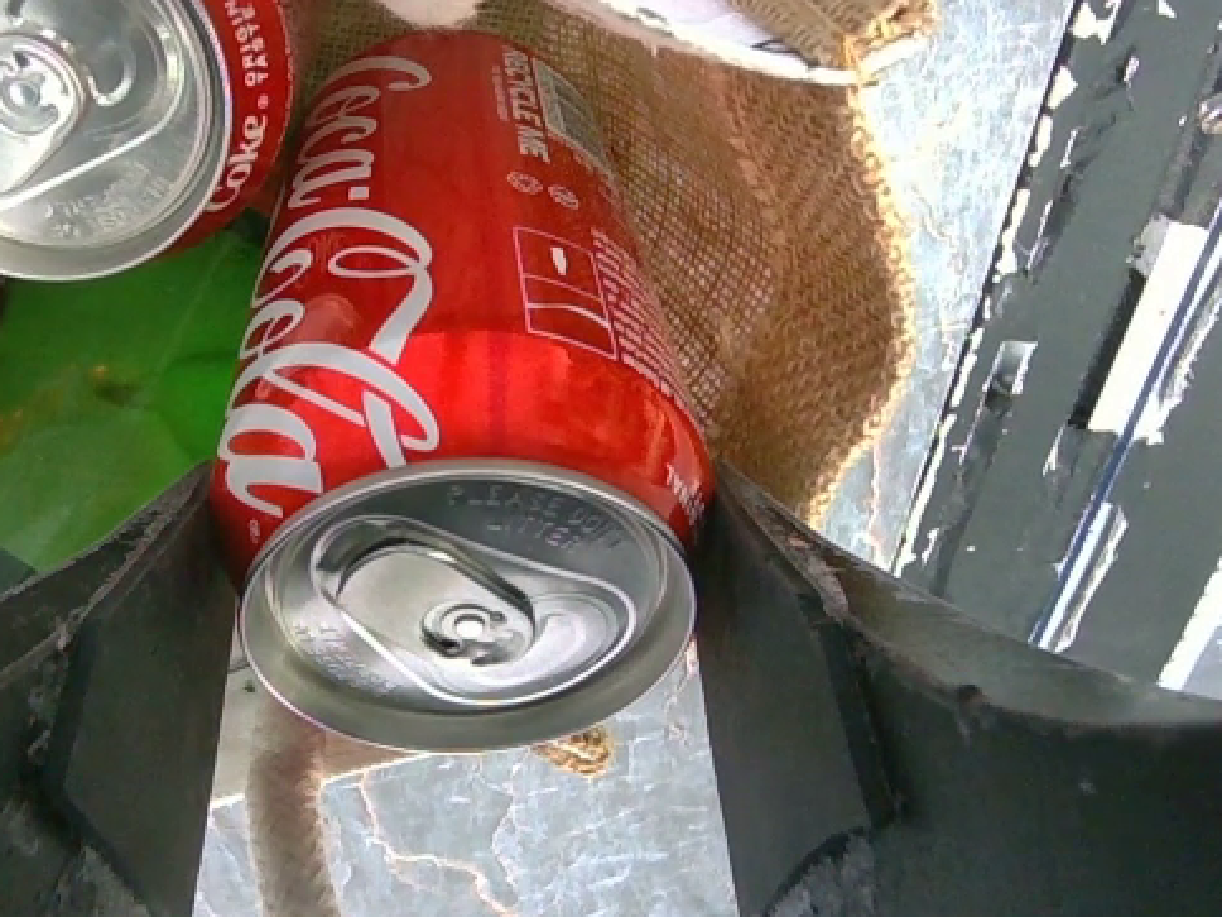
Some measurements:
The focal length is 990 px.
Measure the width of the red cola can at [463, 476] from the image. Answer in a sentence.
The width of the red cola can at [463, 476] is 5.6 centimetres.
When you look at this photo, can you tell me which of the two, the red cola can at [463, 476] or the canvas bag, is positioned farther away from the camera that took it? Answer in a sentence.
Of the red cola can at [463, 476] and the canvas bag, the more distant from the viewpoint is the canvas bag.
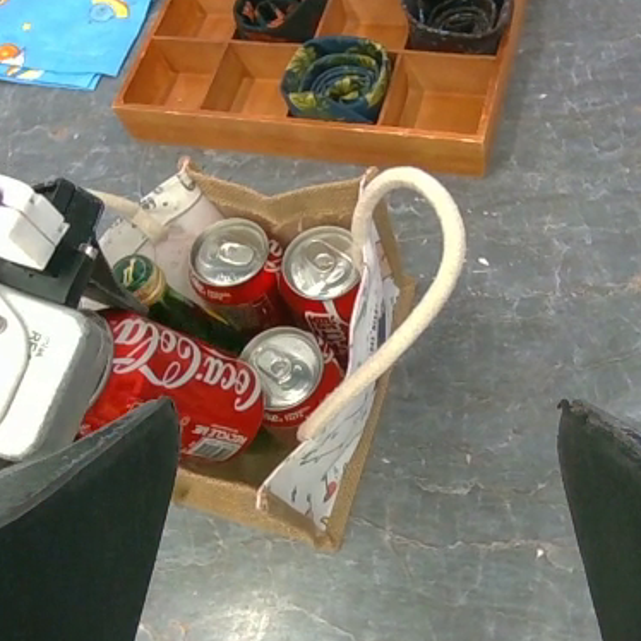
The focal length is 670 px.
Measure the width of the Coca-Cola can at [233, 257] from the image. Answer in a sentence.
The width of the Coca-Cola can at [233, 257] is 5.6 centimetres.
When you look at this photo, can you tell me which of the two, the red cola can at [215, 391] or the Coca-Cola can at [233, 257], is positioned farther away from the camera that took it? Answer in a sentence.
Of the red cola can at [215, 391] and the Coca-Cola can at [233, 257], the more distant from the viewpoint is the Coca-Cola can.
